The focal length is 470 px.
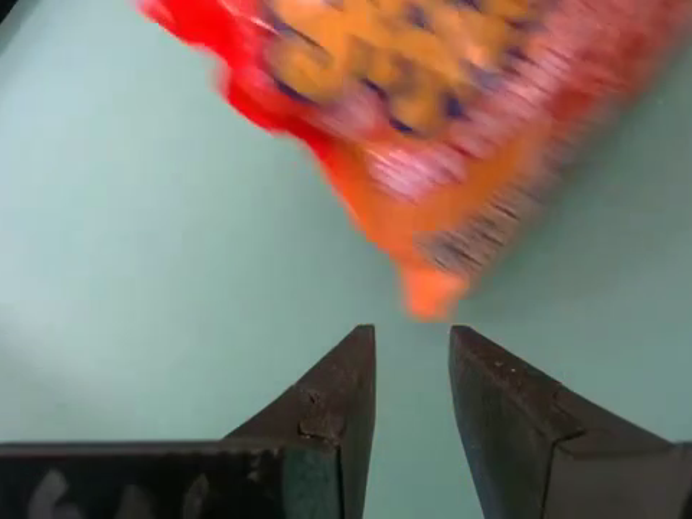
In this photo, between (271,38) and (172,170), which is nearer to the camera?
(271,38)

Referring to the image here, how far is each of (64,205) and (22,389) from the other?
9.4 centimetres

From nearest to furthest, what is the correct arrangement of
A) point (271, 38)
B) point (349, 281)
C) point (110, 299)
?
point (271, 38)
point (349, 281)
point (110, 299)

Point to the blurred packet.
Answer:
(438,101)

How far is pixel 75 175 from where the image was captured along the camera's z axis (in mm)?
256

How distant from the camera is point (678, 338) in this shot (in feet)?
0.444

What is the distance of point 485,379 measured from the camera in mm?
78

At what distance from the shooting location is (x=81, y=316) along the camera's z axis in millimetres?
225

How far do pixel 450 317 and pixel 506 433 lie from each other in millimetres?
94

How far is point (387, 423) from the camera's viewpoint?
0.160 m

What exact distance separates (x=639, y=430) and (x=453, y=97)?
0.275 feet

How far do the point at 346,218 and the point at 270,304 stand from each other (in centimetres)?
4.7

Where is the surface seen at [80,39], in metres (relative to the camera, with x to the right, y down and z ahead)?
(-0.161, -0.133, 0.290)

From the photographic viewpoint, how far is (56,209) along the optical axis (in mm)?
253

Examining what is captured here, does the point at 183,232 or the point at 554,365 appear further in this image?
the point at 183,232

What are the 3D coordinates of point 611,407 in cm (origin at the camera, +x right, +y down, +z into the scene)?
(8.1, 4.5, 13.6)

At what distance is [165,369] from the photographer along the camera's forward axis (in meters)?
0.200

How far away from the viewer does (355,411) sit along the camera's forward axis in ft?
0.234
